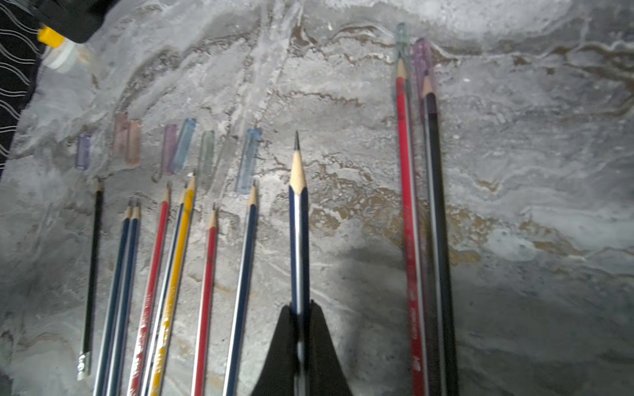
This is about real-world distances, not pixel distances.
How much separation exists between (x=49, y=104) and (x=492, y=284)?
65.5 centimetres

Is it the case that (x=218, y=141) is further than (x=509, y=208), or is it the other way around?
(x=218, y=141)

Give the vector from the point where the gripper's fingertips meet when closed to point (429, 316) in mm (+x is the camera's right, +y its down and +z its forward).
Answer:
(58, 4, 11)

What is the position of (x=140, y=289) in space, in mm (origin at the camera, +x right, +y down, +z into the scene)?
(-147, 79, 196)

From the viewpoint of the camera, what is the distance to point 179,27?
265 mm

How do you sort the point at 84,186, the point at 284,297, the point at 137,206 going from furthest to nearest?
the point at 84,186
the point at 137,206
the point at 284,297

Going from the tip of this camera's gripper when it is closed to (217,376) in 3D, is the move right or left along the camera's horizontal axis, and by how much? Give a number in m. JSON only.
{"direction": "left", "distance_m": 0.060}

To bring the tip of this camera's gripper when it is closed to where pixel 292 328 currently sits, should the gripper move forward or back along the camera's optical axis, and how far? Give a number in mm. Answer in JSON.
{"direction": "back", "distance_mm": 18}

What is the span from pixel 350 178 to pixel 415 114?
5.0cm

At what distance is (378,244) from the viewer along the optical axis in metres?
0.122

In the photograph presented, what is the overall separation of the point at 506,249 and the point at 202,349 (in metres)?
0.188

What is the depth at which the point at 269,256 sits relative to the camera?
0.149 meters

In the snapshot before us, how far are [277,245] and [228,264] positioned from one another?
0.043 m

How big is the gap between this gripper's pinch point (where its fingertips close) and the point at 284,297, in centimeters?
4.7

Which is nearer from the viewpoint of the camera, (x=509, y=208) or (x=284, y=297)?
(x=509, y=208)

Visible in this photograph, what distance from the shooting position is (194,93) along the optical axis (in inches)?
8.77

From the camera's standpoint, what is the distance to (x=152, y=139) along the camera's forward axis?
23.7 cm

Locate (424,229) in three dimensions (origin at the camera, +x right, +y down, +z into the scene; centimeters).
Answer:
(6.1, 1.7, 11.5)

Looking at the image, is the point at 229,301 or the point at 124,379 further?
the point at 124,379

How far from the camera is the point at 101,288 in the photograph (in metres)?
0.220

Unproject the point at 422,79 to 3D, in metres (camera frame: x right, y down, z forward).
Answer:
(0.067, -0.062, 0.129)

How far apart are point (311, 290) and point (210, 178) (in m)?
0.120

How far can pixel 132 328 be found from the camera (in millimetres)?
190

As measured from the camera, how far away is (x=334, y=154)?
14.5cm

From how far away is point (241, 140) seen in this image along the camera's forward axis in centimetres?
18.2

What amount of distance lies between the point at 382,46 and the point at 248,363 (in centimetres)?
21.0

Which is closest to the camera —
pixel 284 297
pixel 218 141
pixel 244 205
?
pixel 284 297
